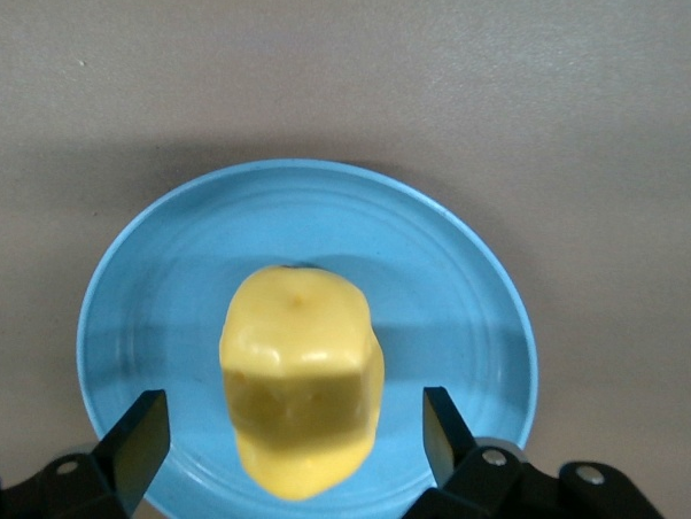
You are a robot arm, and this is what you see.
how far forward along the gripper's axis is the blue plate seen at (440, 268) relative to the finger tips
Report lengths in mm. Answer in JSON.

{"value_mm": 30}

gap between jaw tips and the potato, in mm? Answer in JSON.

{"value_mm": 16}

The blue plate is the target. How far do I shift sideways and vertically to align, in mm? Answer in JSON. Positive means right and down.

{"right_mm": 59, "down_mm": -47}

